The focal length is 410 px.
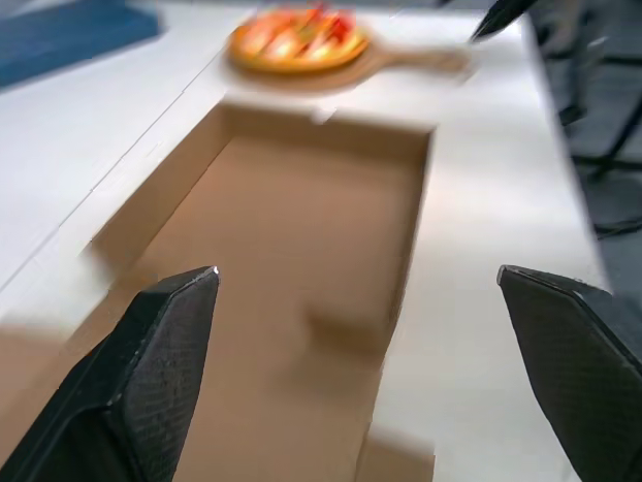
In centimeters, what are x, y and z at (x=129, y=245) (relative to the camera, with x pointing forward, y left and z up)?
(28.6, 13.4, -0.3)

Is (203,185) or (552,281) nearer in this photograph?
(552,281)

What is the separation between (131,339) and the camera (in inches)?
2.54

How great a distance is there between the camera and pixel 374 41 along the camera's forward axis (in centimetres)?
53.9

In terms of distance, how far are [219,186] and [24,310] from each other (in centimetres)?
16.5

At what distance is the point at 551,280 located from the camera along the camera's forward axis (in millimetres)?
81

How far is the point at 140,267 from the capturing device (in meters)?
0.290

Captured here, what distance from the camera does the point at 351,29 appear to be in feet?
1.659

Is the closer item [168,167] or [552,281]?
[552,281]

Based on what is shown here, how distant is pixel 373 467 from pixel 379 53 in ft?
1.544

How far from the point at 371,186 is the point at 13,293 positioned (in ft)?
0.903

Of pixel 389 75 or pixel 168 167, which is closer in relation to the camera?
pixel 168 167

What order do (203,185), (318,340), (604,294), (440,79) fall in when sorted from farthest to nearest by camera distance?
(440,79), (203,185), (318,340), (604,294)

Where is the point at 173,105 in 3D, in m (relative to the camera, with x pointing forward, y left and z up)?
(0.458, 0.165, 0.152)

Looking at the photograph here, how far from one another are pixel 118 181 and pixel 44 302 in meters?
0.131

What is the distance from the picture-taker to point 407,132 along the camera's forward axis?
13.12 inches

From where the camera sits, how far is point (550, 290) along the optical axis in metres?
0.078

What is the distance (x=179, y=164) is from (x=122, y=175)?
0.080m

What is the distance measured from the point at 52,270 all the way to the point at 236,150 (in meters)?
0.182

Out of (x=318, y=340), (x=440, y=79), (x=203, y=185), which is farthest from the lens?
(x=440, y=79)

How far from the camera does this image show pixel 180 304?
0.076m

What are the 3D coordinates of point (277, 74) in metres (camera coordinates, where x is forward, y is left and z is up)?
(0.493, 0.053, 0.201)

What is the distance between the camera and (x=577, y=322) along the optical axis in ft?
0.228
